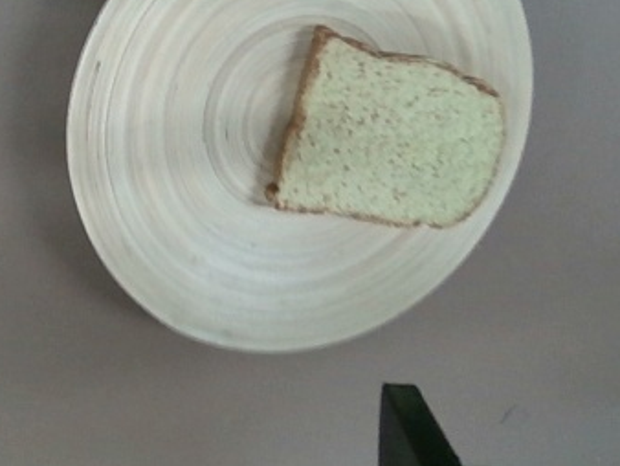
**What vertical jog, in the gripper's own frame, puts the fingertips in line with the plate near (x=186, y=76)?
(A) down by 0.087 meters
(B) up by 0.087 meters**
B

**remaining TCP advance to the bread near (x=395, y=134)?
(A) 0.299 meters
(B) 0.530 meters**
A

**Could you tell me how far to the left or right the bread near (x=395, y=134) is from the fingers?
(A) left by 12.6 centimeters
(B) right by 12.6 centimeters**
B

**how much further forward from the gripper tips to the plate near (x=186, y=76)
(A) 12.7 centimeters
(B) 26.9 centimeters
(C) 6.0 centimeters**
B

